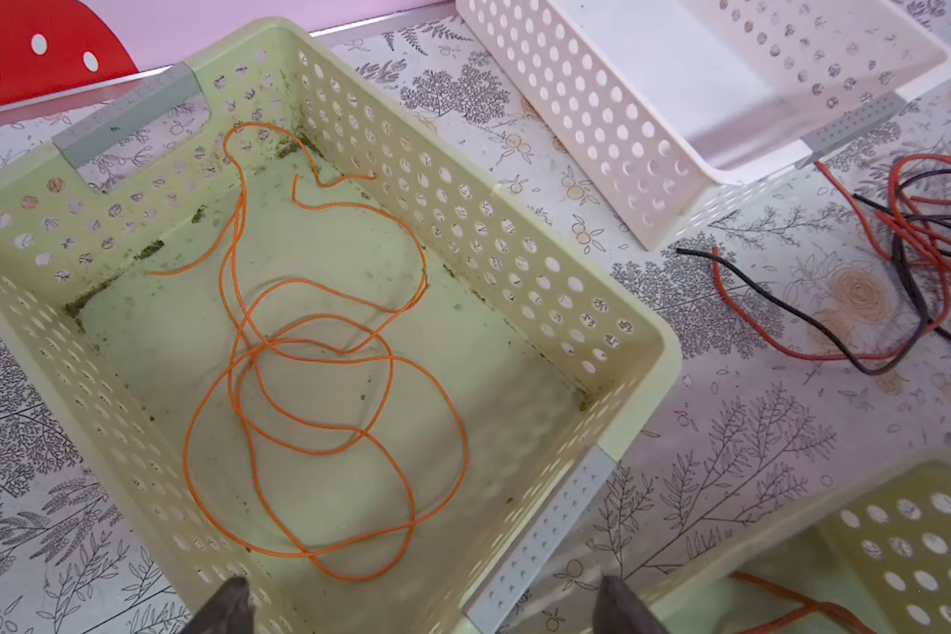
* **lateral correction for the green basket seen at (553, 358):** Right.
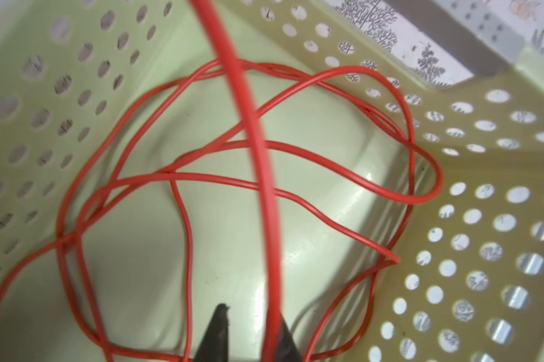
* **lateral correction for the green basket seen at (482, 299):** Right.
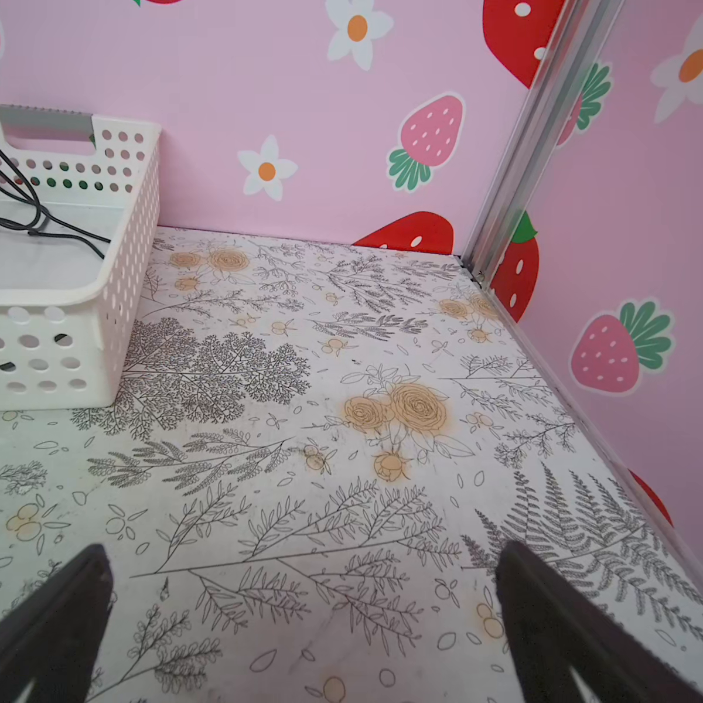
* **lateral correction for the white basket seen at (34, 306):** Left.
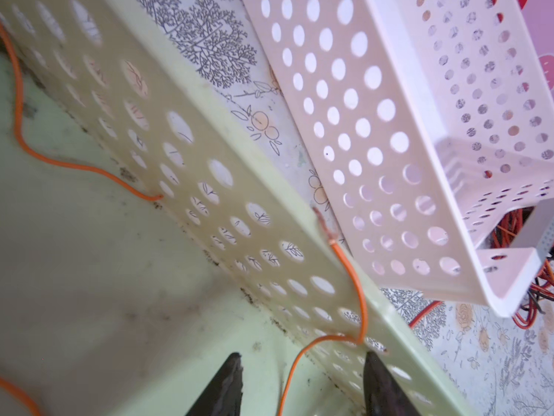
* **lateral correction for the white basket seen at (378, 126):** Right.
